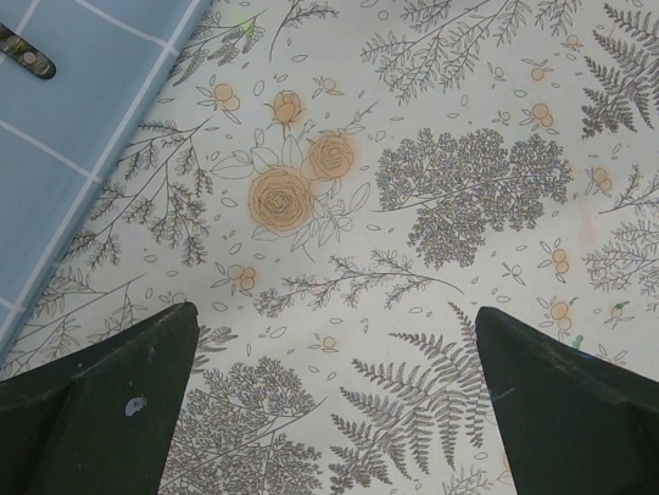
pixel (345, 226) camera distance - 0.30 m
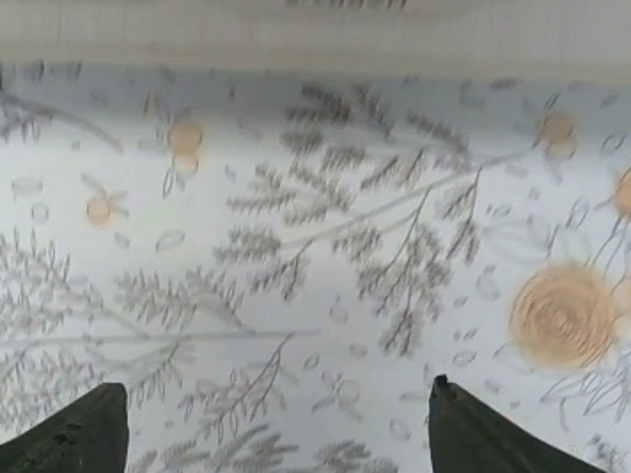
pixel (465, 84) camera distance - 0.27 m
